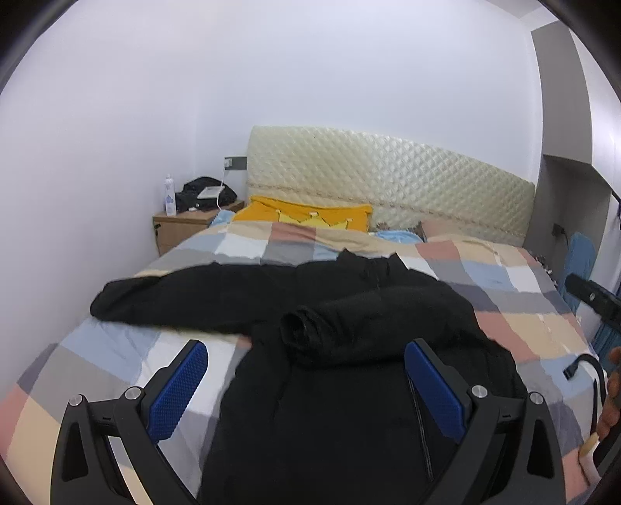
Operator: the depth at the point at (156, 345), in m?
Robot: Roughly 0.388 m.
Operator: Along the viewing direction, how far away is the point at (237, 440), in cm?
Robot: It's roughly 23.1 cm from the lens.
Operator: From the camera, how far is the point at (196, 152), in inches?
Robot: Approximately 50.6 in.
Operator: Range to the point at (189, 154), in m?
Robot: I'd say 1.244 m.
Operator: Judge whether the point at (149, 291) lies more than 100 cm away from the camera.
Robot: No
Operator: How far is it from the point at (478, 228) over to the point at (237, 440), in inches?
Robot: Approximately 52.3 in.
